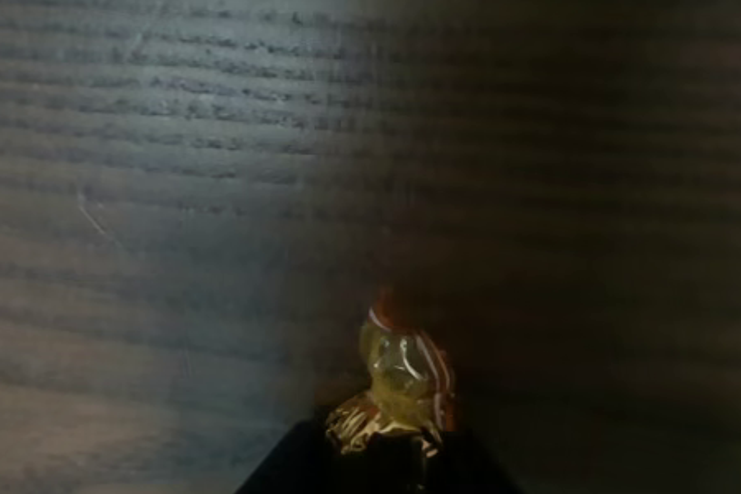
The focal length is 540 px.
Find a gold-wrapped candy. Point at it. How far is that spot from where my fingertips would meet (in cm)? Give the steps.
Where the fingertips would meet: pixel (392, 424), depth ≈ 9.9 cm
Gold-wrapped candy: pixel (399, 415), depth ≈ 8.6 cm
Ahead = object depth − fingertip depth = 8.6 − 9.9 = -1.3 cm
Right of the fingertips ≈ 0.1 cm
Down from the fingertips ≈ -0.6 cm
Total distance = √(ahead² + right² + down²) = √((-1.3)² + 0.1² + (-0.6)²) = 1.4 cm
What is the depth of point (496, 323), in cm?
9.2
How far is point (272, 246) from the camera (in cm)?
9.0
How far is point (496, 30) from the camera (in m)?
0.080
